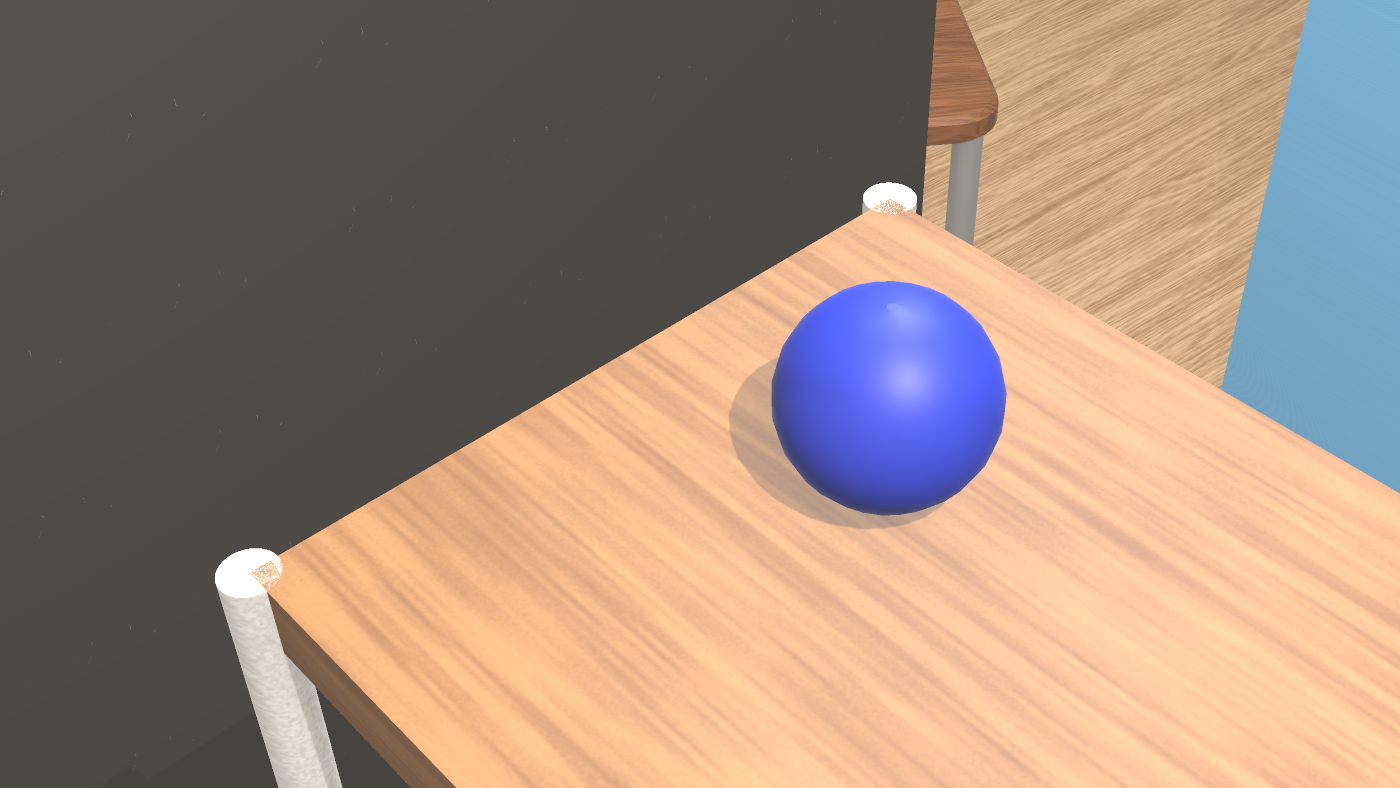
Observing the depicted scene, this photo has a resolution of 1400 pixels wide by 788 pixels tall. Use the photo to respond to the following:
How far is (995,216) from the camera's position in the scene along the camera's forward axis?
2231mm

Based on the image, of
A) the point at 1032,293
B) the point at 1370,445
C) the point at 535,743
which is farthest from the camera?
the point at 1370,445

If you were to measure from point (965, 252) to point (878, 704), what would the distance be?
11.9cm

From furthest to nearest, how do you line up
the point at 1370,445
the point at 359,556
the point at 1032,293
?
1. the point at 1370,445
2. the point at 1032,293
3. the point at 359,556

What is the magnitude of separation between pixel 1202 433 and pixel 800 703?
97 millimetres

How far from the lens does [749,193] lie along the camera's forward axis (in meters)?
0.639

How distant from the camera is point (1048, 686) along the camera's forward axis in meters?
0.281

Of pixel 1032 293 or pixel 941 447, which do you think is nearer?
pixel 941 447

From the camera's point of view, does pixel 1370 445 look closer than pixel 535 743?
No

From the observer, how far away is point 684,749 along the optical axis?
27.4cm

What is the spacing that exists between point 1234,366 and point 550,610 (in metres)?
1.703

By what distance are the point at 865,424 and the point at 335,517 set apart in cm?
34.5

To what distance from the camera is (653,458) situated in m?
0.322

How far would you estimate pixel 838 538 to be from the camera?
30.6 centimetres

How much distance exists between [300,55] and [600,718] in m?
0.273

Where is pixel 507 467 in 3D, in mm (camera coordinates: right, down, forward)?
(-35, 13, 321)

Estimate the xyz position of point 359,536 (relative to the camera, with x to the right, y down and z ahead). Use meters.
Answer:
(-0.059, 0.025, 0.309)

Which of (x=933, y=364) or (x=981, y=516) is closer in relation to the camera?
(x=933, y=364)

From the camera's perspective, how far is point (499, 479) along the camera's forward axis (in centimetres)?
31.9

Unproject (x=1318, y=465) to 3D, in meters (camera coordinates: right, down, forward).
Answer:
(0.110, 0.013, 0.316)

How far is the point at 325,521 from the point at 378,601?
0.302m

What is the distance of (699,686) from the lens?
0.927 feet

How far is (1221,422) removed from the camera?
1.067 ft
